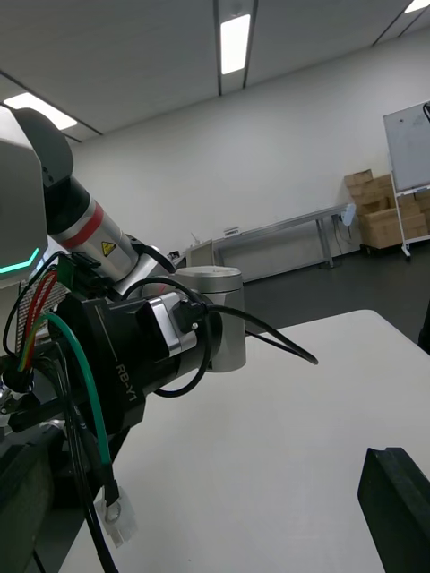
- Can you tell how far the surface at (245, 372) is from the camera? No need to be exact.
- 1.0 m
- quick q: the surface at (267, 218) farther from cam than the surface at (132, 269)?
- yes
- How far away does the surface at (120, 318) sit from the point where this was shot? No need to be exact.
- 0.3 m
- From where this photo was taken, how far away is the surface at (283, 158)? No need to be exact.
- 5.3 m
